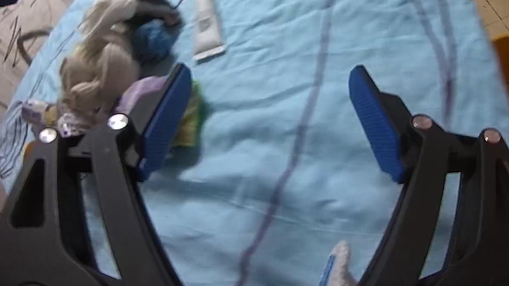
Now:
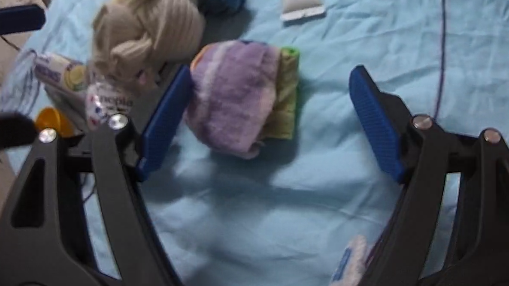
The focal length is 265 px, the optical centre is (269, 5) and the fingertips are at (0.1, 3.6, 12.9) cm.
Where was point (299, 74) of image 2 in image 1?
[201, 99]
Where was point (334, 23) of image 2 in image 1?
[232, 58]
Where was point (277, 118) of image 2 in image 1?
[182, 131]
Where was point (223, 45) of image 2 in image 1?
[143, 80]
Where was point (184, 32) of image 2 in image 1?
[121, 74]
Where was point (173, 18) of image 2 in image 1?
[111, 64]
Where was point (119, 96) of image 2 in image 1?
[80, 122]
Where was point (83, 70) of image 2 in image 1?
[56, 108]
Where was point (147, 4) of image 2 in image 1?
[95, 55]
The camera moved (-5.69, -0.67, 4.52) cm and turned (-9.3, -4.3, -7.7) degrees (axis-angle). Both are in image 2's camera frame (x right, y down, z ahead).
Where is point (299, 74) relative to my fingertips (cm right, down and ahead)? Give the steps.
In image 1: (201, 99)
Lens distortion: too large to triangulate
Depth ≈ 14.3 cm
Right of the camera ≈ 1.7 cm
Down from the camera ≈ 3.9 cm
Offset = (right, down, depth) - fingertips = (1.7, 3.9, 14.3) - (0.1, 3.6, 12.9) = (1.6, 0.3, 1.4) cm
Is that point where the fingertips would close? maybe
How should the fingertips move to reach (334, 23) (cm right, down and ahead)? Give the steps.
In image 1: (232, 58)
Lens distortion: small
With the camera's turn undone = (232, 58) rotated by (9.3, 4.3, 7.7) degrees = (249, 10)
Disparity in x = 249 - 334 = -85 px
Pixels from centre = 249 - 269 = -20 px
Depth = (focal length × move right - pixels from centre × move ahead) / disparity = (265 × (-5.69) - (-20) × 4.52) / (-85) = (-1507.85 - (-90.4)) / (-85) = -1417.45 / (-85) = 16.7 cm
Right of the camera = (x - centre x) × depth / focal length = (334 - 269) × 16.7 / 265 = 4.1 cm
Down from the camera = (y - centre y) × depth / focal length = (23 - 5) × 16.7 / 265 = 1.1 cm
Offset = (right, down, depth) - fingertips = (4.1, 1.1, 16.7) - (0.1, 3.6, 12.9) = (4.0, -2.5, 3.8) cm
Is that point where the fingertips would close? no
